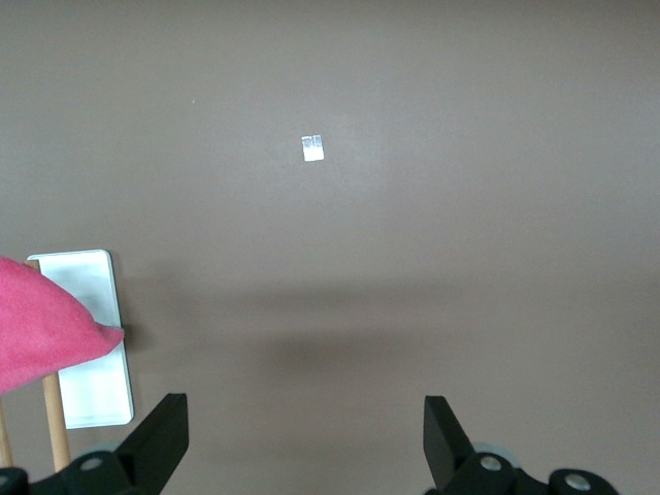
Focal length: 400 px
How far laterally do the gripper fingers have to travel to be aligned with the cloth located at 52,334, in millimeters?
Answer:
left: 286
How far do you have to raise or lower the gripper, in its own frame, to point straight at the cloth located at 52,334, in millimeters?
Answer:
down: 47
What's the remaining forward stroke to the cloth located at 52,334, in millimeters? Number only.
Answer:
248
